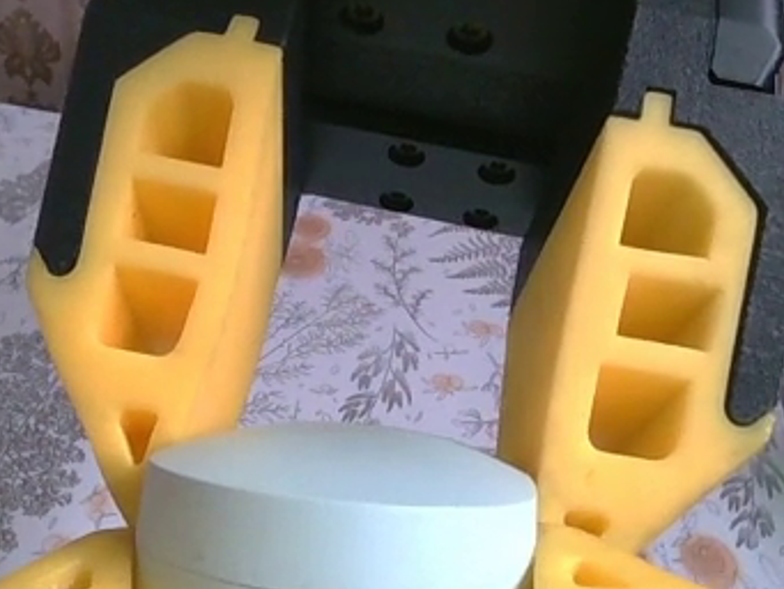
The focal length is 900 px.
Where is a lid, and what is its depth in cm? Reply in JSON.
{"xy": [323, 511], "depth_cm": 7.2}
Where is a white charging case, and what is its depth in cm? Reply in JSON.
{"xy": [334, 574], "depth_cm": 7.1}
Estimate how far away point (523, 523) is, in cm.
8.0
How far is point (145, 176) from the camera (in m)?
0.109
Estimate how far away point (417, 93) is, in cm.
14.6
